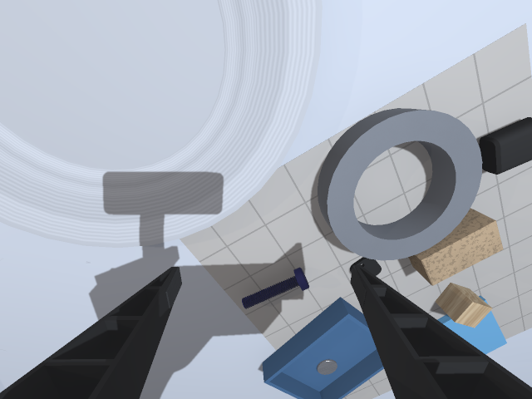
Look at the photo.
Input: How far do the fingertips need to slide left or right to match up with the cube @ [463, 305], in cm? Round it. Just the number. Positive means right.
Output: +18
Input: How far do the fingertips need to slide left or right to match up with the plug, in cm? Round it. Just the number. Count right as positive.
Output: +17
Input: How far do the fingertips need to slide left or right to match up with the tray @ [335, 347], in cm? Round it. Just the number. Use signs: + is right.
Output: +7
Input: How far do the fingertips need to slide left or right to match up with the roll of tape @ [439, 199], in cm? Round it. Just the number. Positive means right.
Output: +14
Input: How far do the fingertips need to slide left or right to match up with the coin, in cm? Round it. Just the number. Count right as positive.
Output: +7
Input: How far do the fingertips need to slide left or right to match up with the box @ [459, 248], in cm? Round it. Just the number. Positive means right.
Output: +15
Input: if the hand moves 5cm straight ahead, does it still fall short of the plug
Output: Yes
